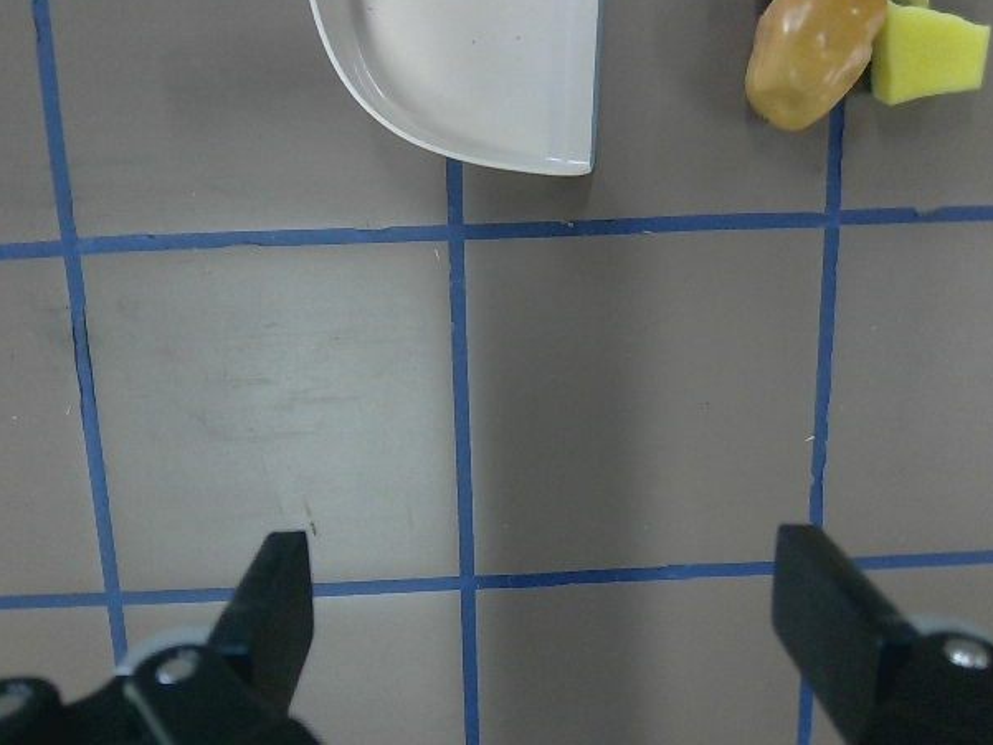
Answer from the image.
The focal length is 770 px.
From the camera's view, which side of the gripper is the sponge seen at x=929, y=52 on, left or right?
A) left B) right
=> B
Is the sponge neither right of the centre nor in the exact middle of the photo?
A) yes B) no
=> B
